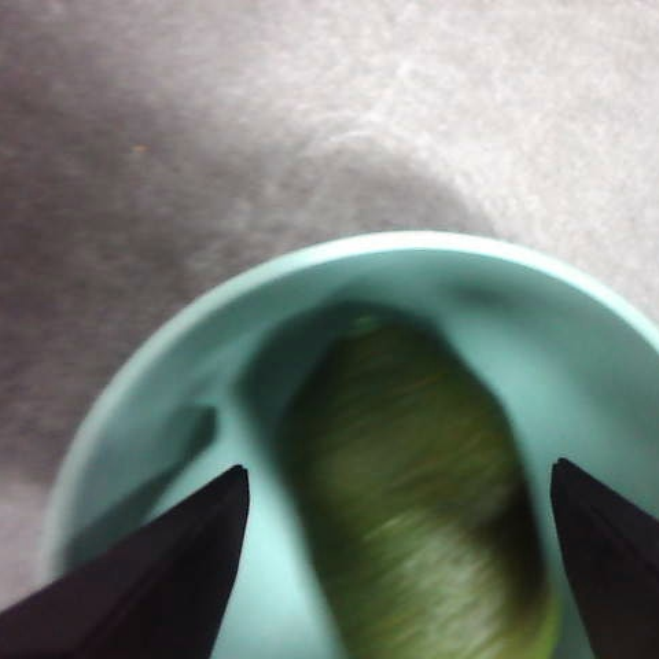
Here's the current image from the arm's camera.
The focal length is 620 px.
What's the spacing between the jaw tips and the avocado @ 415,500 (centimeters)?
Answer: Estimated at 1.3 cm.
